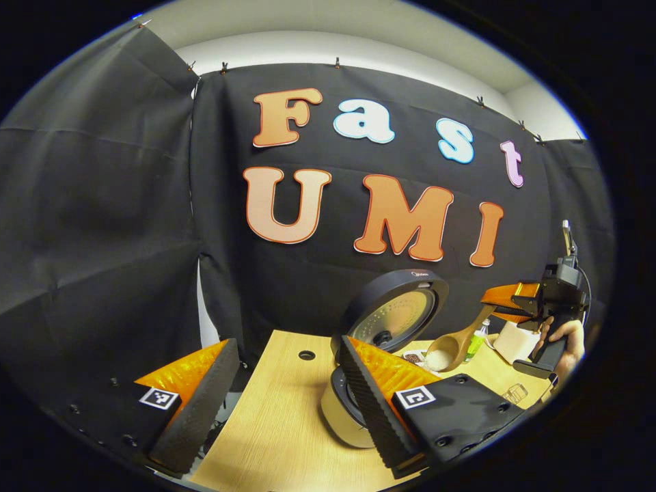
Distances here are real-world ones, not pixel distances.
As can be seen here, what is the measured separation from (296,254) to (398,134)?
0.68 metres

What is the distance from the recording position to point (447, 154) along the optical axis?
73.1 cm

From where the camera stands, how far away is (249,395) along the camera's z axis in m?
0.42

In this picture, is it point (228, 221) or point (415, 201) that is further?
point (228, 221)

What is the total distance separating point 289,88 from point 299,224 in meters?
0.68

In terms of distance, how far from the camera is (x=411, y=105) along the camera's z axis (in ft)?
2.29

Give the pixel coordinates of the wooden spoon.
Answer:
(456, 339)

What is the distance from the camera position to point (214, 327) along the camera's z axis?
3.056 ft

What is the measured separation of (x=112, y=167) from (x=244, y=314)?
0.95m

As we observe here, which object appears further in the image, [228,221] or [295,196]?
[228,221]

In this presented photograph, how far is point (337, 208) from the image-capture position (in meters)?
0.78

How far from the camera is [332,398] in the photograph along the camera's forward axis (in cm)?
33.9

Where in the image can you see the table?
[285, 436]

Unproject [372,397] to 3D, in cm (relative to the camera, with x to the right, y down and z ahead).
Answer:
(2.6, 8.1, 8.0)

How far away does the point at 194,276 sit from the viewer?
80.0 cm

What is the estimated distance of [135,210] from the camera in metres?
0.45

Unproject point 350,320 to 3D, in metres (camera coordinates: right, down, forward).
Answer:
(0.042, 0.137, 0.339)

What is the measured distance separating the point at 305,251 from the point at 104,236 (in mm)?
685

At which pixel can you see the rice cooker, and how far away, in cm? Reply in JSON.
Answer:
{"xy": [397, 316], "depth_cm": 40.5}
